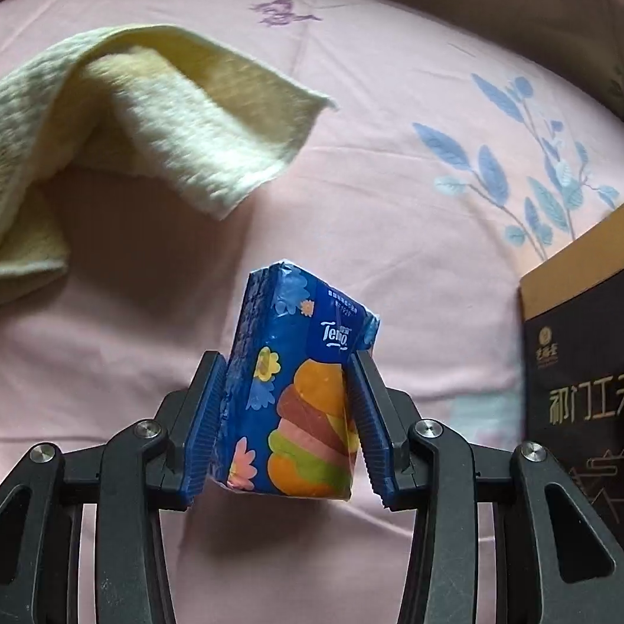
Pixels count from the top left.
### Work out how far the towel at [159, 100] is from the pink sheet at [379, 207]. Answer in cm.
Approx. 11.5 centimeters

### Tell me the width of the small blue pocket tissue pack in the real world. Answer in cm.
Approx. 3.7 centimeters

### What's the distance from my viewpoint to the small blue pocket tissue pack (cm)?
Approx. 9.8 centimeters

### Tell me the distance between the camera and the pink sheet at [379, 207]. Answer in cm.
Approx. 17.8 centimeters

